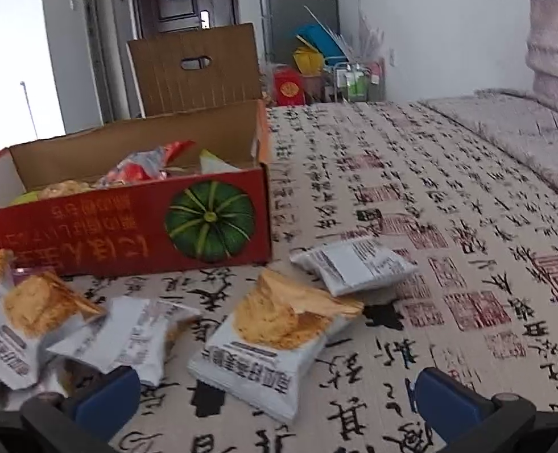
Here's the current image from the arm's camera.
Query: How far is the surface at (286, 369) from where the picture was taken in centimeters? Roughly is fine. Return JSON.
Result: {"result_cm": 18}
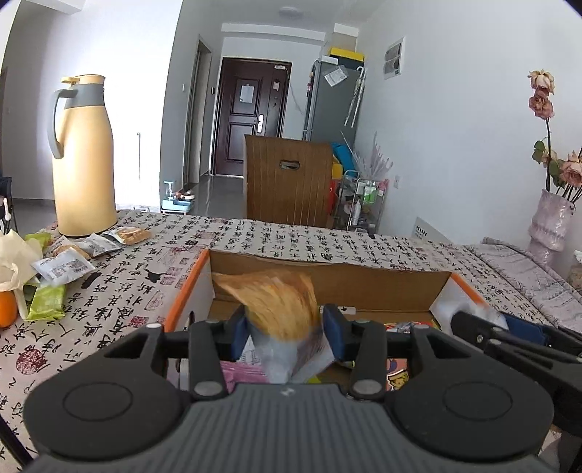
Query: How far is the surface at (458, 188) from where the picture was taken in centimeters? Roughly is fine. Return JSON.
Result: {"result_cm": 114}
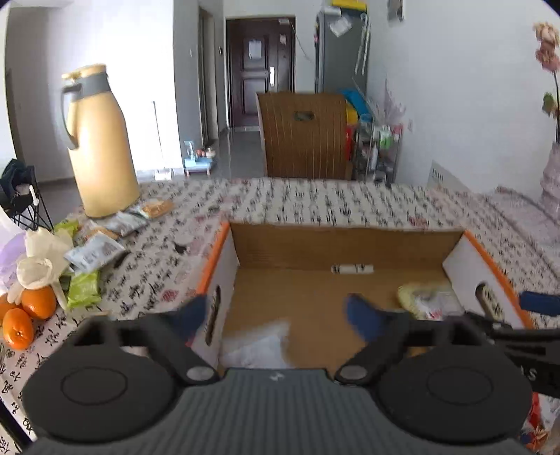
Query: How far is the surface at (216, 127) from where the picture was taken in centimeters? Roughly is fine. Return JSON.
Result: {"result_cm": 369}
